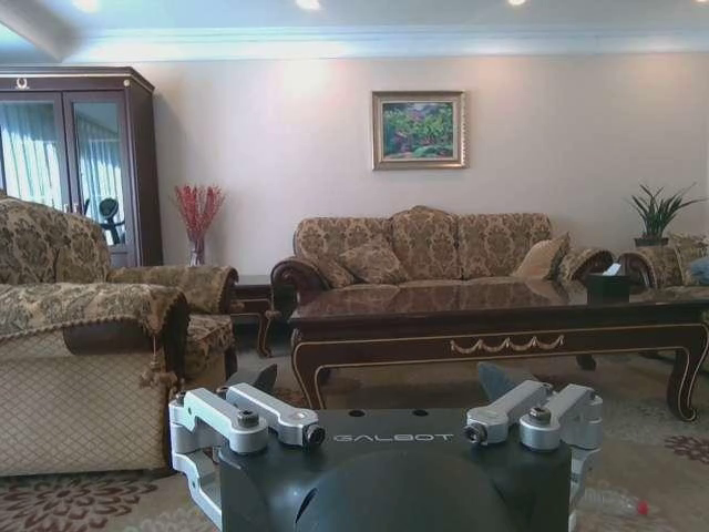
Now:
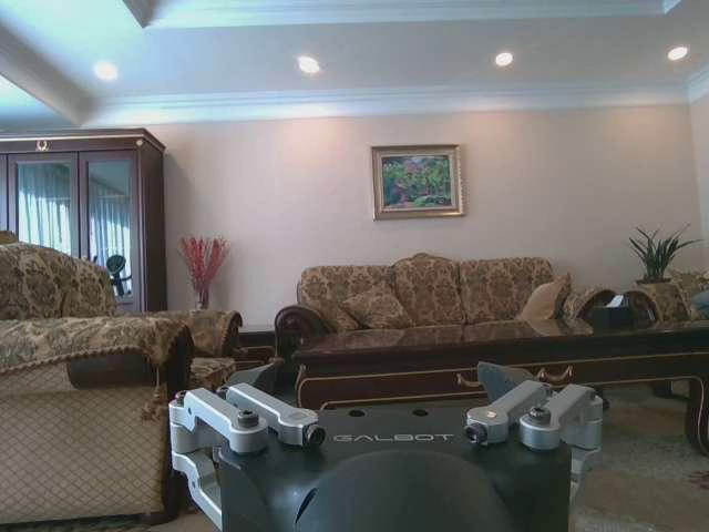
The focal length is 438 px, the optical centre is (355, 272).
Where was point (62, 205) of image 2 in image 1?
[49, 147]
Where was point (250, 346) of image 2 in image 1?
[247, 299]
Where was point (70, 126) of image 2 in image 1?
[50, 62]
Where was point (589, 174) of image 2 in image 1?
[598, 127]
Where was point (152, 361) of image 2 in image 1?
[148, 330]
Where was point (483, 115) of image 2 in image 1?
[491, 60]
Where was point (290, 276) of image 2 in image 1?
[287, 225]
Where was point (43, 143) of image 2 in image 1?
[23, 81]
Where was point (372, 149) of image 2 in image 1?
[373, 94]
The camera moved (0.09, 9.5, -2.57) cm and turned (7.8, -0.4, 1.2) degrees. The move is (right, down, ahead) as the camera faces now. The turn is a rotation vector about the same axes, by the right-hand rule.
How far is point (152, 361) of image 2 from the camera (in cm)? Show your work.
Same point in image 1: (148, 330)
Lens distortion: small
Without the rotation = (148, 330) rotated by (-7.8, 0.4, -1.2) degrees = (148, 396)
Shift in y = 396 − 361 = 35 px
Pixels from centre = 396 − 272 = 124 px
Depth = (focal length × move down − pixels from centre × move ahead) ÷ shift = (438 × 9.5 − 124 × (-2.57)) ÷ 35 = (4161 − (-318.68)) ÷ 35 = 4479.68 ÷ 35 = 128.0 cm
